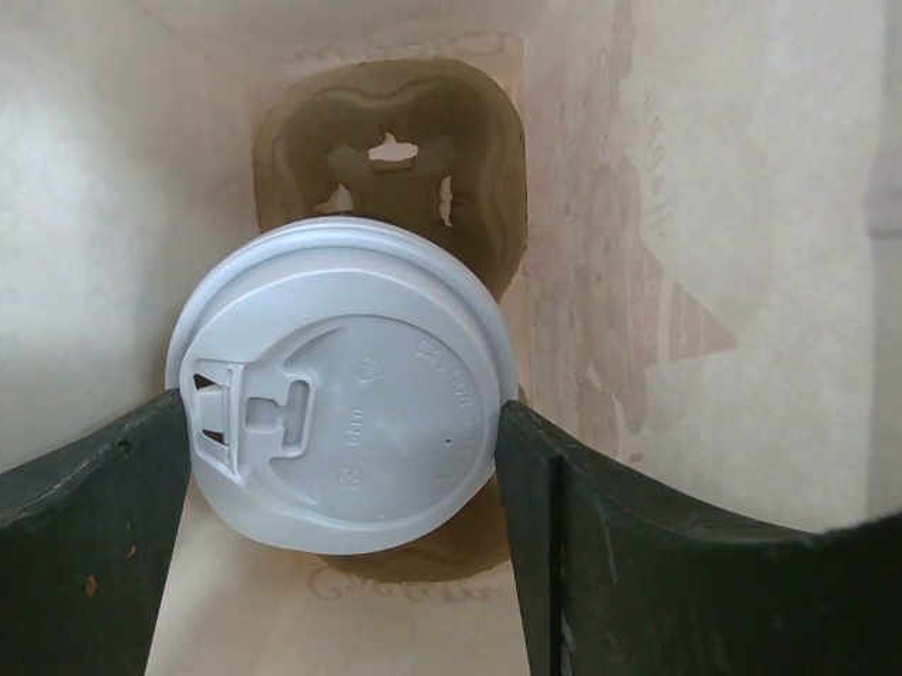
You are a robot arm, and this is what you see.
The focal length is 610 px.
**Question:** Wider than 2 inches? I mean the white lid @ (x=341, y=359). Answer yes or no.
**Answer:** Yes

